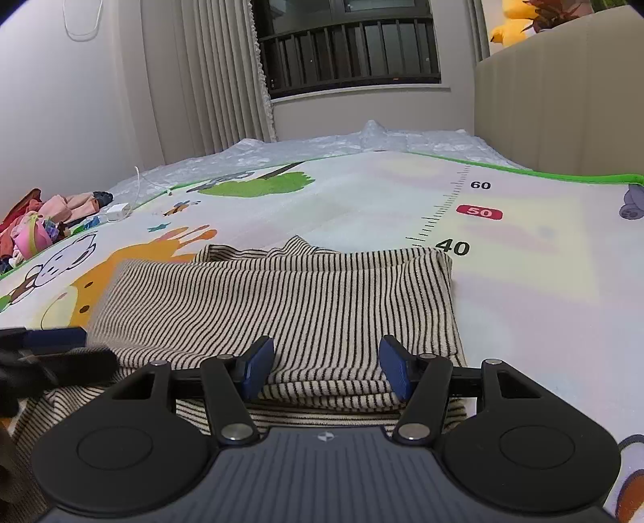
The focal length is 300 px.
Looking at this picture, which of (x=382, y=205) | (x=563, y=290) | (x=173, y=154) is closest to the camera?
(x=563, y=290)

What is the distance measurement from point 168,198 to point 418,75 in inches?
73.83

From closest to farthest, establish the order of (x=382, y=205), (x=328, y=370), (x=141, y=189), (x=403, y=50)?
(x=328, y=370) → (x=382, y=205) → (x=141, y=189) → (x=403, y=50)

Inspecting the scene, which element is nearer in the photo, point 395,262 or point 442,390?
point 442,390

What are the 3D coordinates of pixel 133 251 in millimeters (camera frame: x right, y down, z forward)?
(-256, -29, 343)

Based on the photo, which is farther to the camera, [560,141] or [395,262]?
[560,141]

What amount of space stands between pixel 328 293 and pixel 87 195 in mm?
1140

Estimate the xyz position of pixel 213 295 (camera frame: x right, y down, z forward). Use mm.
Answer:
(-78, 16, 201)

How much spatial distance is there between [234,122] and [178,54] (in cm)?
82.6

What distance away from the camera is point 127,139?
149.3cm

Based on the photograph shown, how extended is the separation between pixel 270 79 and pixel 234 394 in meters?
2.458

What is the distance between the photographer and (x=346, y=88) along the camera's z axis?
5.915 ft

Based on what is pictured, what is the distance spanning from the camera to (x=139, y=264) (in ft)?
0.731

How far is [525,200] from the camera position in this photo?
1.030 ft

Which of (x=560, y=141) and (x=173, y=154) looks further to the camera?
(x=173, y=154)

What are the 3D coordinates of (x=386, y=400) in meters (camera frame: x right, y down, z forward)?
(0.026, 0.053, 0.115)

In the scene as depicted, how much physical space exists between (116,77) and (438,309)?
86.80 inches

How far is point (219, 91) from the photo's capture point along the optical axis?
1.874 m

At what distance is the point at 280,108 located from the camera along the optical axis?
1.984 m

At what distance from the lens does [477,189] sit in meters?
0.371

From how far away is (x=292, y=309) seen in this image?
0.586 feet

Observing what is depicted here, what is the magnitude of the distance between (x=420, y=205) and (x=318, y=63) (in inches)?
81.96

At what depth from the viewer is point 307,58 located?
1.822 m
